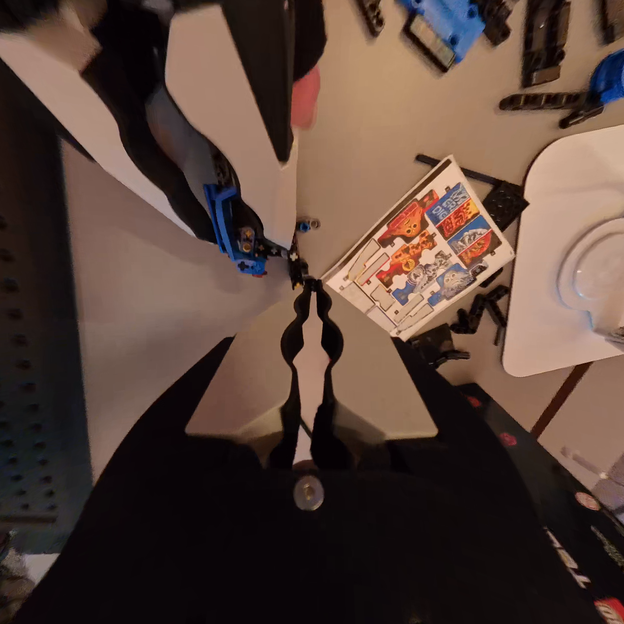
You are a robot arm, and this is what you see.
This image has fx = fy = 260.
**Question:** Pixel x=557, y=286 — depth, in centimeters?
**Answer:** 24.8 cm

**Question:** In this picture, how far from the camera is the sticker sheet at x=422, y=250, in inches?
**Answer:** 8.8 in

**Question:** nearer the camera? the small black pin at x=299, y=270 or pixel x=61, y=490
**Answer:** the small black pin at x=299, y=270

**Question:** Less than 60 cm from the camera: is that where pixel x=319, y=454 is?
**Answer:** yes

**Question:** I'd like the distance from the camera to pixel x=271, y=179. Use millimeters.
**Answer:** 98 mm

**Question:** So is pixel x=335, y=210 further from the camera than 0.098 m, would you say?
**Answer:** yes

